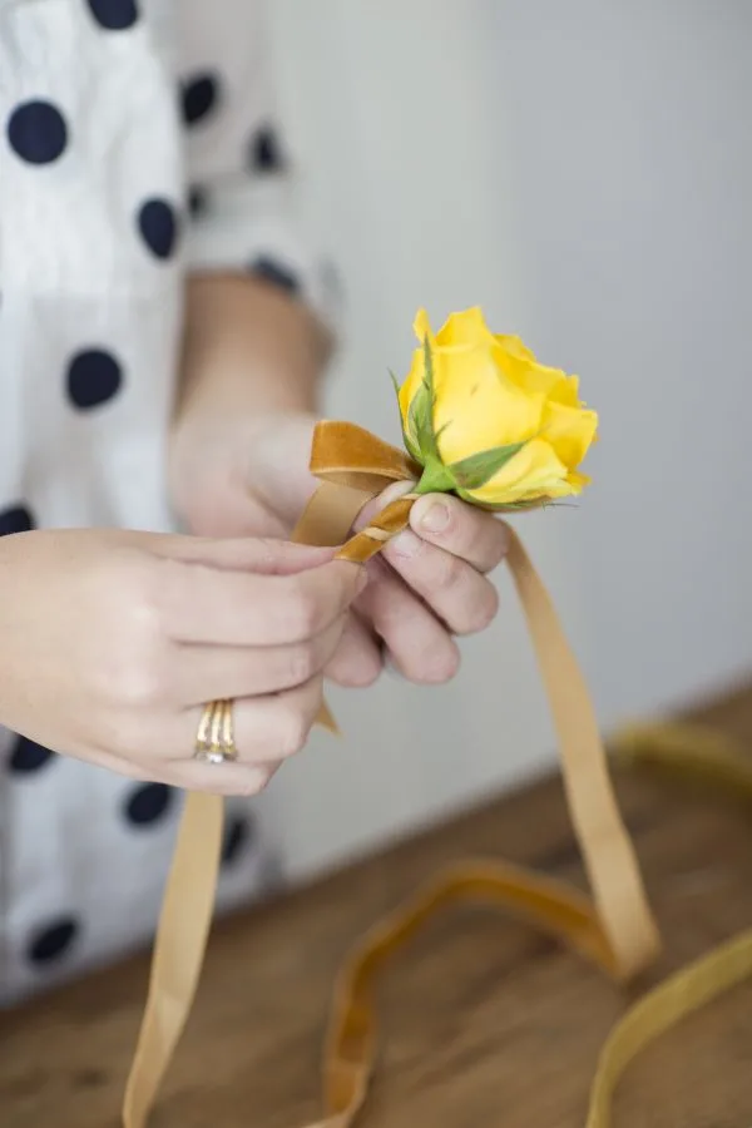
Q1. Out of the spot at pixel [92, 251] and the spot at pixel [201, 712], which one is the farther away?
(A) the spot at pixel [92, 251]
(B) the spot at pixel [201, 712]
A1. (A)

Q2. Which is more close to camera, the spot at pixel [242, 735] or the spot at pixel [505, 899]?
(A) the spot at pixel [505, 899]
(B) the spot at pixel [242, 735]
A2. (B)

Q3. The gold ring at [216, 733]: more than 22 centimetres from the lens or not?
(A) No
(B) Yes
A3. (B)

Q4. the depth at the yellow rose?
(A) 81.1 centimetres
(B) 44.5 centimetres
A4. (B)

